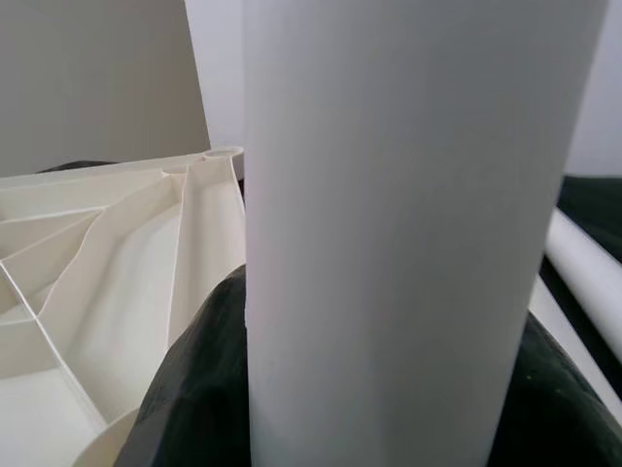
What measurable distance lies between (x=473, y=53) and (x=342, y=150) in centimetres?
1.8

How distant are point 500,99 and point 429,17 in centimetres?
1.3

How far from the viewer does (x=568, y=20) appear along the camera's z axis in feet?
0.140

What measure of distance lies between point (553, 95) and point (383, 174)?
0.022 meters

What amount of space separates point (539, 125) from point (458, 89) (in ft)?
0.037

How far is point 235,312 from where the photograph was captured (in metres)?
0.066

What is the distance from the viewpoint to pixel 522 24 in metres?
0.042

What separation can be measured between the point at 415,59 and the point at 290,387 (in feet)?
0.149

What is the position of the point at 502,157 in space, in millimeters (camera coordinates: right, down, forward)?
(24, -9, 48)

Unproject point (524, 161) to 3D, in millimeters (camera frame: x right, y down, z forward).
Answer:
(27, -8, 49)

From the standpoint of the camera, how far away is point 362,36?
4.5 centimetres

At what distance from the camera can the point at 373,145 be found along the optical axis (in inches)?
1.92

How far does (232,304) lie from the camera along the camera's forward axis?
67 millimetres

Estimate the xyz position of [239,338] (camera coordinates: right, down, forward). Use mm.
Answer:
(-11, 17, 62)

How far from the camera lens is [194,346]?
0.203ft

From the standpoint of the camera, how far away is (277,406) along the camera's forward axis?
57mm

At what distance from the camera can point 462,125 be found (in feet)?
0.153
